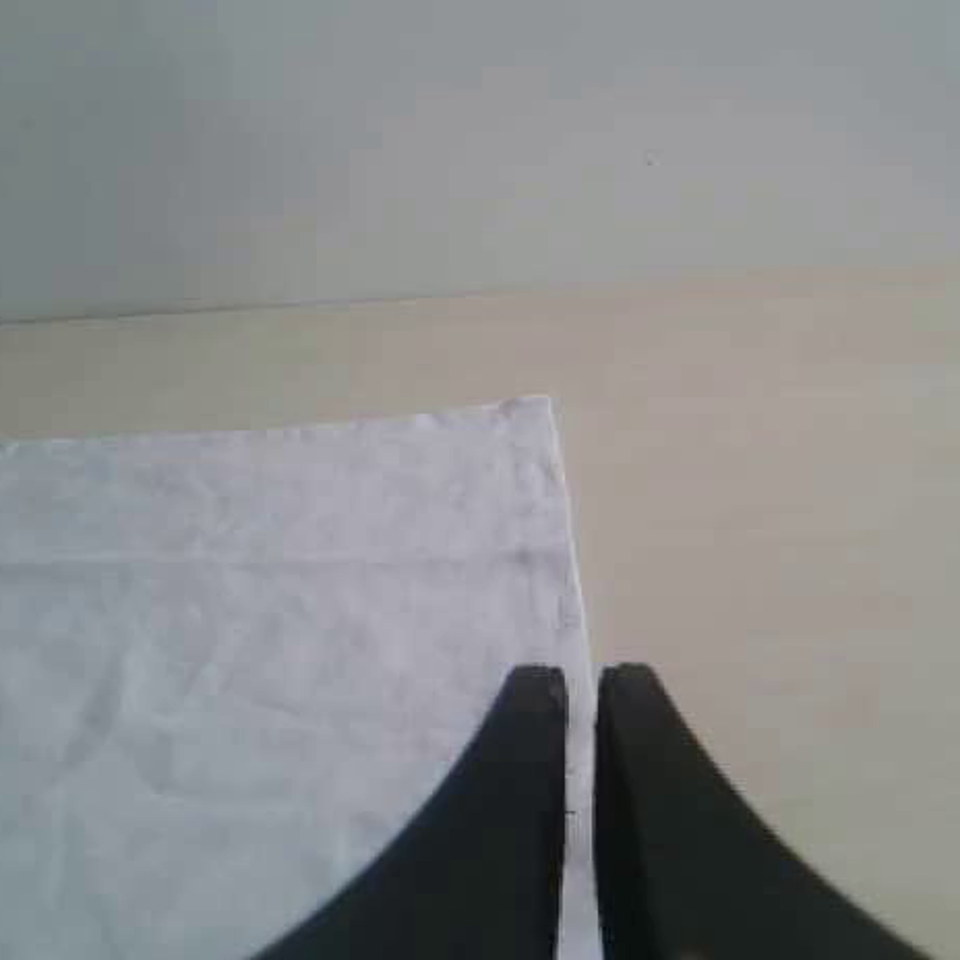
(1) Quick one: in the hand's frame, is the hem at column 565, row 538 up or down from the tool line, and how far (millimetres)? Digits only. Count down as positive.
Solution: 114
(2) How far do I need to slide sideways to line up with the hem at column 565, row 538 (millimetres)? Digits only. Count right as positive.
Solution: -2
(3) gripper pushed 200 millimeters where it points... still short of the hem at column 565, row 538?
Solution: Yes
